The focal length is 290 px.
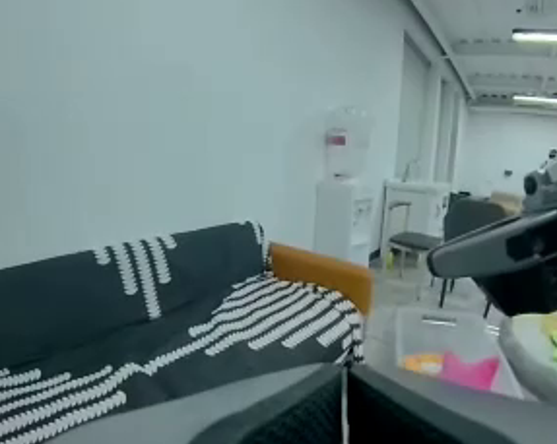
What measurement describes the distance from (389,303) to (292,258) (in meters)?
0.99

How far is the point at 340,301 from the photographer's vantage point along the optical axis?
1.19 metres

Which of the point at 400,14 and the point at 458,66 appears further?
the point at 458,66

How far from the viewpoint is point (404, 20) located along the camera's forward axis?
2.53 metres

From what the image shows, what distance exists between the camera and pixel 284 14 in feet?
4.72

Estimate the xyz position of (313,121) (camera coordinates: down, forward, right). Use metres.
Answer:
(-0.641, 1.786, 0.208)

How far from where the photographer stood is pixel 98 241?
1.03 m

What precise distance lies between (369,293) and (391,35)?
8.161ft

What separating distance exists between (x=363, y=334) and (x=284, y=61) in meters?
1.46

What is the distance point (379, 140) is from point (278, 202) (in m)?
1.38

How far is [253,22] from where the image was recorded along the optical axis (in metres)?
1.31

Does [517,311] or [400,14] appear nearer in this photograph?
[517,311]

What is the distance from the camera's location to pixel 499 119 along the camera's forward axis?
432.2 cm

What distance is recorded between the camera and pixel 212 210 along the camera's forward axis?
54.20 inches

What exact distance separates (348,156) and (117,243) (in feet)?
4.49

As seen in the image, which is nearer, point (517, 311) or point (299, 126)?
point (517, 311)

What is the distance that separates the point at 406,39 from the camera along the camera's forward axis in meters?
2.98

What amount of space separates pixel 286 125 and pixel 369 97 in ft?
3.47

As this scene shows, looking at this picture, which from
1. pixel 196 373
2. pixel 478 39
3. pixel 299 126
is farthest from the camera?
pixel 478 39

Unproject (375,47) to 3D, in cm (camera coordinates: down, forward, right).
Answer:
(-151.7, 219.2, 78.4)

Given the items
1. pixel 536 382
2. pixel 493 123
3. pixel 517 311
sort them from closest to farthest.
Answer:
pixel 517 311 → pixel 536 382 → pixel 493 123

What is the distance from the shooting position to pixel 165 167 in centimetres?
117.8

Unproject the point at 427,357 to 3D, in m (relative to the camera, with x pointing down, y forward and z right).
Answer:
(0.679, 1.235, 0.708)
